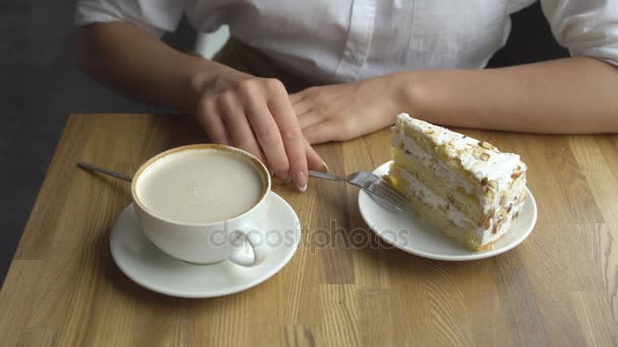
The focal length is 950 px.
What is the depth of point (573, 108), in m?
0.950
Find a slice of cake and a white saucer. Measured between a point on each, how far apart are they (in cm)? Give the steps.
Slice of cake: at (456, 181), depth ≈ 80.3 cm
White saucer: at (201, 276), depth ≈ 76.3 cm
Gap in the image plane ≈ 22.5 cm
Depth gap = 80.3 − 76.3 = 4.0 cm
Total distance = √(gap in the image plane² + depth gap²) = √(22.5² + 4.0²) = 22.9 cm
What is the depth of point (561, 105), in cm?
95.2
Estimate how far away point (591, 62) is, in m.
0.980
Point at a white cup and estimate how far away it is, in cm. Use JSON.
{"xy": [210, 232], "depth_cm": 73.1}
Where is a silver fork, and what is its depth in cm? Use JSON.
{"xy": [371, 188], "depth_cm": 85.5}
